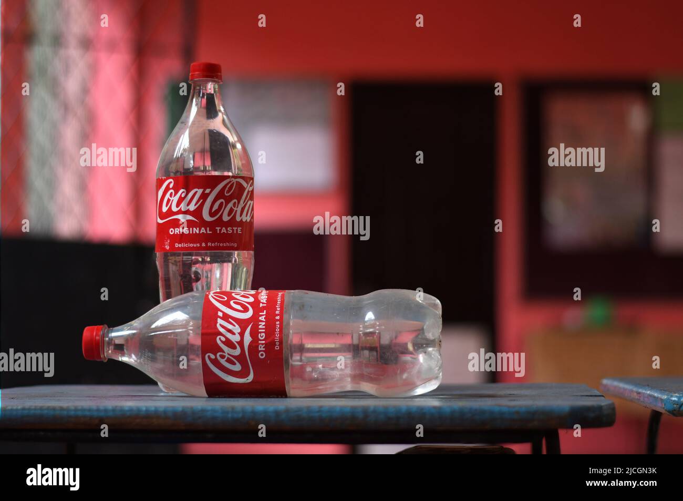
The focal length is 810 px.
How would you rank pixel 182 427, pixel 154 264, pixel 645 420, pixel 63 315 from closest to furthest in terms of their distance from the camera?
pixel 182 427 < pixel 63 315 < pixel 154 264 < pixel 645 420

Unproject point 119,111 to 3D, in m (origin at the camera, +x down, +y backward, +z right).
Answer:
(-0.73, -4.30, -1.18)

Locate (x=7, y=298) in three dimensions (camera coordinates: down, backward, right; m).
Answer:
(0.10, -1.65, -0.68)

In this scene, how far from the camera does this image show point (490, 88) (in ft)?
15.1

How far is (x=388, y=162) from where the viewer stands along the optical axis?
4.61m

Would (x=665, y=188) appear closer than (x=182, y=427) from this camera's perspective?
No

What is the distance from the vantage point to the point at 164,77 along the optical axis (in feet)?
14.8

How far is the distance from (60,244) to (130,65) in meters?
2.75

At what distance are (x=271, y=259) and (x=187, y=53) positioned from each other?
1.98m

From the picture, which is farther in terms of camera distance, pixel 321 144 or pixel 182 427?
pixel 321 144

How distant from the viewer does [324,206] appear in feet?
15.0

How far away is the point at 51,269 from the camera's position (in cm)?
180

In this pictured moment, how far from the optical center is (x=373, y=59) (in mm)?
4625

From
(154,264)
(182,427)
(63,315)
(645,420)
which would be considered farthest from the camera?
(645,420)

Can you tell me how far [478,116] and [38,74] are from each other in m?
2.46

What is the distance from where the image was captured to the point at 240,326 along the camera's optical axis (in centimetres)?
77

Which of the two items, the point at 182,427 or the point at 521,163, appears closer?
the point at 182,427

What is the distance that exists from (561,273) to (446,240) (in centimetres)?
67

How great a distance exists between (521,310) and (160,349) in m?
3.87

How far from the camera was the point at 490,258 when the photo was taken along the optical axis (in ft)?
15.0

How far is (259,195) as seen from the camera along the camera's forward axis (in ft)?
15.0

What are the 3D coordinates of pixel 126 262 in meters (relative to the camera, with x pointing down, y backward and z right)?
(0.03, -2.13, -0.56)

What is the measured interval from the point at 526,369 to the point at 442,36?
192 cm
